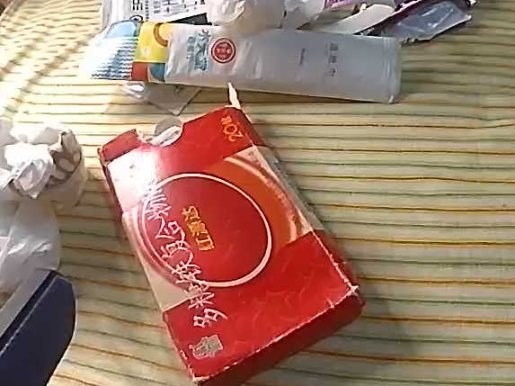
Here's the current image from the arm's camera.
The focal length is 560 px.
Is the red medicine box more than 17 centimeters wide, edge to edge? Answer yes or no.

No.

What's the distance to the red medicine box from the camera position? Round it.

23 centimeters.

